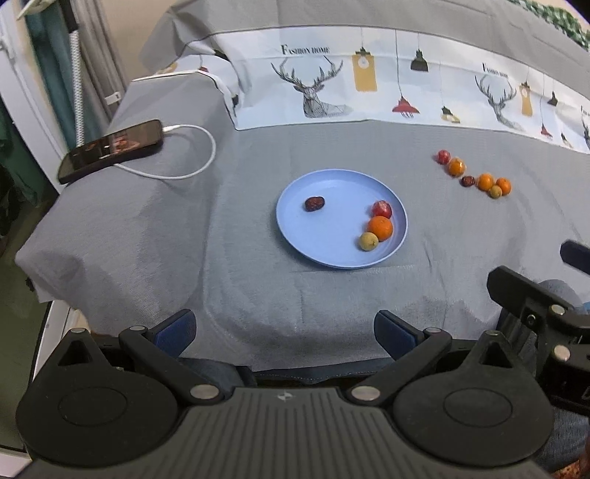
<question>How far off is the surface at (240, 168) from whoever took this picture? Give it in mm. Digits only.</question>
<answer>518</answer>
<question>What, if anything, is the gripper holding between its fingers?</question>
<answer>The gripper isn't holding anything.</answer>
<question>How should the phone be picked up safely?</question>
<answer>Hold it gently by its edges and take care not to tug the cable plugged into it.</answer>
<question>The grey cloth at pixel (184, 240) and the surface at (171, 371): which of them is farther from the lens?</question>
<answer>grey cloth at pixel (184, 240)</answer>
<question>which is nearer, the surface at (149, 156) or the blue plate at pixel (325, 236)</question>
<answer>surface at (149, 156)</answer>
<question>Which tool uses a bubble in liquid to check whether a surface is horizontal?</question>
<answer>A spirit level</answer>
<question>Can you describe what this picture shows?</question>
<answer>A robot gripper faces a cloth-covered table with small fruits on and beside a blue plate, and a phone with a white cable lies to the left.</answer>
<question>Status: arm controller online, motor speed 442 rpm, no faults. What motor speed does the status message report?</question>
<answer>The reported motor speed is 442 rpm.</answer>
